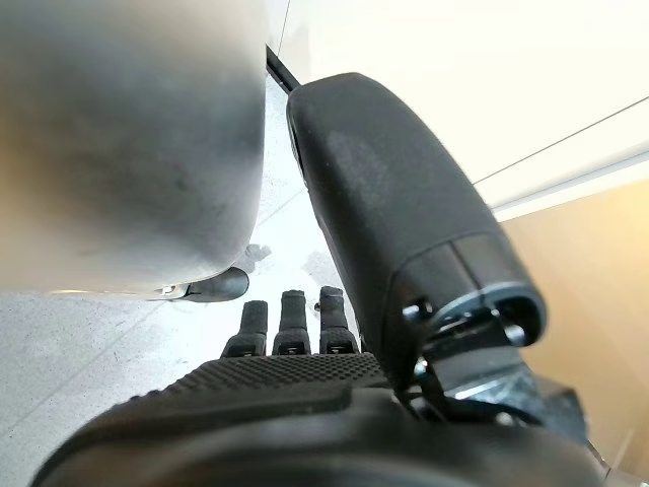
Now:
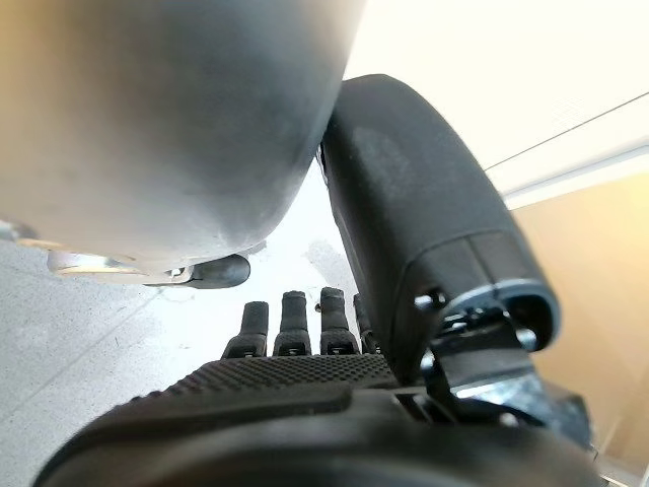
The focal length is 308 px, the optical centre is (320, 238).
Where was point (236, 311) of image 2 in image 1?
[236, 325]
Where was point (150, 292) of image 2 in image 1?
[149, 306]
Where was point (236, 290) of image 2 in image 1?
[236, 303]
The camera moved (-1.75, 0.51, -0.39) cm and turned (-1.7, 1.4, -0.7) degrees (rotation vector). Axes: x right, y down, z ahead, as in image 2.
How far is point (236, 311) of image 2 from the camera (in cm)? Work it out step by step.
In image 1: (236, 325)
Lens distortion: small
With the camera's turn undone = (236, 325) rotated by (1.7, -1.4, 0.7) degrees = (228, 315)
Disparity in x = 228 - 236 = -8 px, too small to triangulate
Depth by eye ~ 65.5 cm
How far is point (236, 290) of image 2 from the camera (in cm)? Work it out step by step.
In image 1: (236, 303)
Lens distortion: small
With the camera's turn undone = (236, 303) rotated by (1.7, -1.4, 0.7) degrees = (228, 293)
Disparity in x = 228 - 236 = -8 px, too small to triangulate
Depth by eye ~ 65.7 cm
